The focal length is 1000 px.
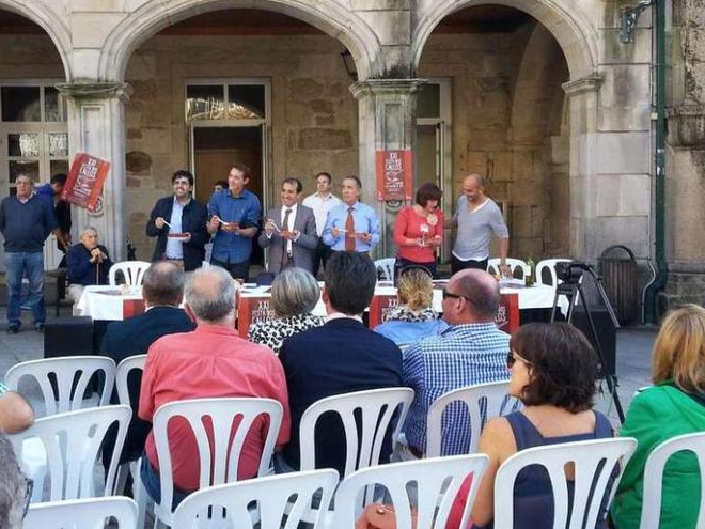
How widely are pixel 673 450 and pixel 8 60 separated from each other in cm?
1090

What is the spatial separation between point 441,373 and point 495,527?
117cm

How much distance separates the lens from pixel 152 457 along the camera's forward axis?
342 centimetres

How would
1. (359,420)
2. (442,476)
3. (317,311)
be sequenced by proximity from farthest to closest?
(317,311) → (359,420) → (442,476)

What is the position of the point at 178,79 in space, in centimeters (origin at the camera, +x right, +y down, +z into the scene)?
(-212, -225, 1214)

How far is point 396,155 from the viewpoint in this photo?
29.9 feet

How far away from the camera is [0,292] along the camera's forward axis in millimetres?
11272

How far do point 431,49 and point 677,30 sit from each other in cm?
368

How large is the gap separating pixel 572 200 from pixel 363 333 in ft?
22.6

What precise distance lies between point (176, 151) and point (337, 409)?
9.33 m

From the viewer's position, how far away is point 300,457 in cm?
336

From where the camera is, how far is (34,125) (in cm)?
1212

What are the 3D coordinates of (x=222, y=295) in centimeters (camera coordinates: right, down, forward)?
(-46, 11, 351)

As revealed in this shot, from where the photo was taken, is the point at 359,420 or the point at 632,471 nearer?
the point at 632,471

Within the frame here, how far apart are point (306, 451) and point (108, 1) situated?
6.75 meters

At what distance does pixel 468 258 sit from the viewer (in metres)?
8.13

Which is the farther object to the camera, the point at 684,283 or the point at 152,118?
the point at 152,118

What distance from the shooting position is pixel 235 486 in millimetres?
2237

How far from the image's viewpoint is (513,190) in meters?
12.8

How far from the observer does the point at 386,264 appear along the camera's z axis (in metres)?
8.65

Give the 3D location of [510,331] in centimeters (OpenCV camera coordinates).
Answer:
(107, 46, 682)

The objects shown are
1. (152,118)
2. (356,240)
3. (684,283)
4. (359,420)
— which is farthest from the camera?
(152,118)

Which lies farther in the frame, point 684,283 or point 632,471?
point 684,283
